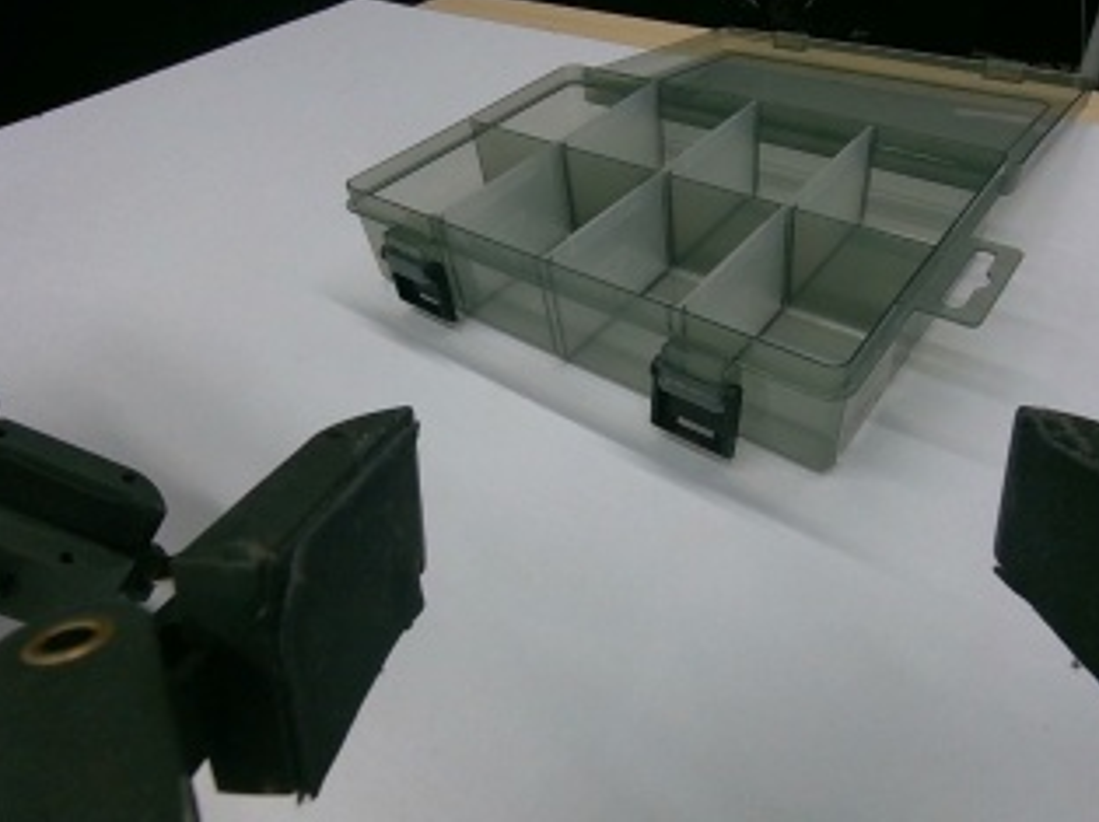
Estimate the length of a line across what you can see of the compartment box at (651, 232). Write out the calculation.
Real size ≈ 21.5 cm
Edges: (353, 194), (1005, 278)
Apparent size = √((1005 - 353)² + (278 - 194)²) = 657 px
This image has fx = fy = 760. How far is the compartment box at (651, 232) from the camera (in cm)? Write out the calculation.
Distance from the camera = focal length × real size / apparent size = 760 × 21.5 / 657 = 24.9 cm
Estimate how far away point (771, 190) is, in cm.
31.8
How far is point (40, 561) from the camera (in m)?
0.155
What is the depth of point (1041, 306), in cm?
25.9
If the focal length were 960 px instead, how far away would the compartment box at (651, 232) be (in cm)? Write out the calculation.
Distance from the camera = focal length × real size / apparent size = 960 × 21.5 / 657 = 31.4 cm
